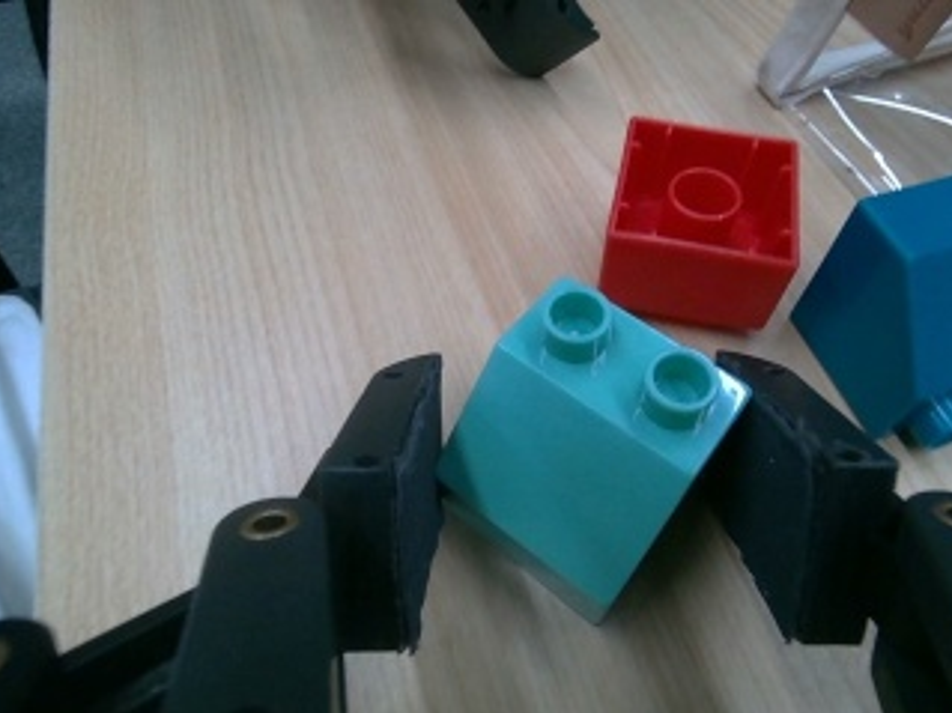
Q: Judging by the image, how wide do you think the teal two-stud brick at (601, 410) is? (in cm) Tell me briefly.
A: My estimate is 2.8 cm.
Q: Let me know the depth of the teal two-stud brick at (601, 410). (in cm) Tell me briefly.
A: It's 7.4 cm away.
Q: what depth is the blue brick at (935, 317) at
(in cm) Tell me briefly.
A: About 9.8 cm from the camera.
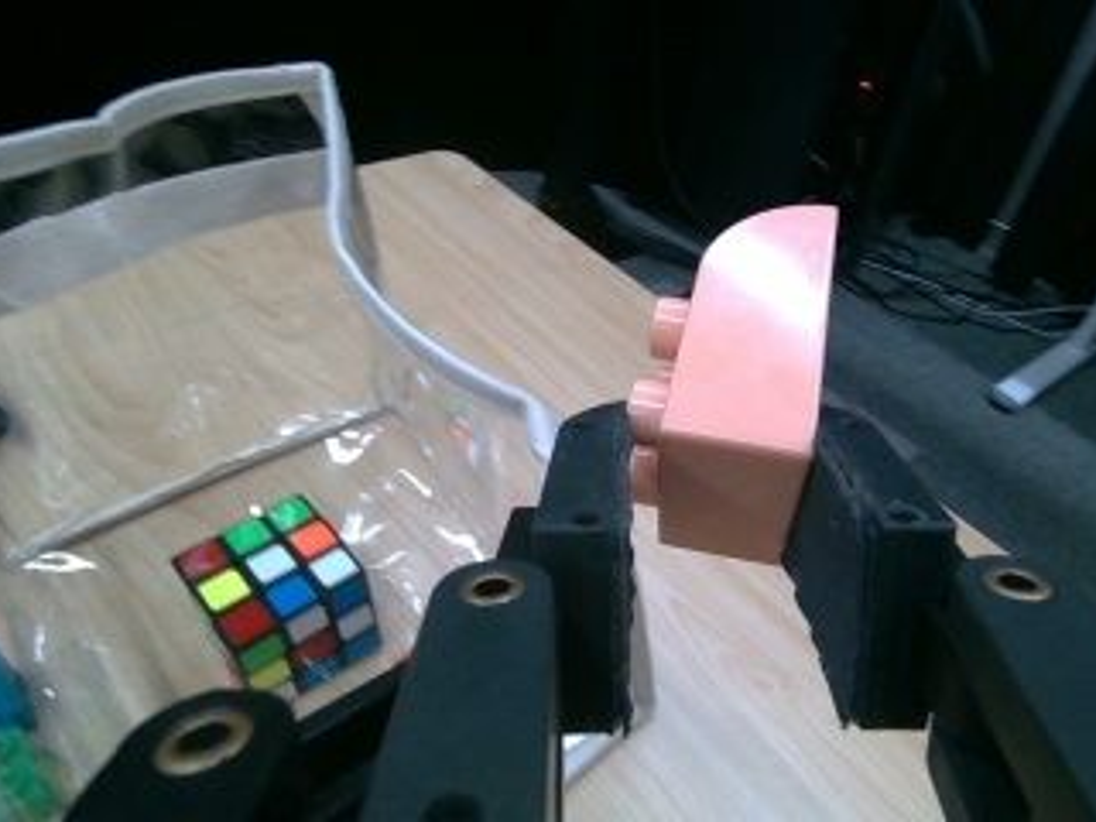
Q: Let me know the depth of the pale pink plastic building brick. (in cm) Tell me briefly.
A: It's 9.3 cm away.
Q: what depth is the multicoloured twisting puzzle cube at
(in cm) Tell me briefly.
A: About 29.4 cm from the camera.
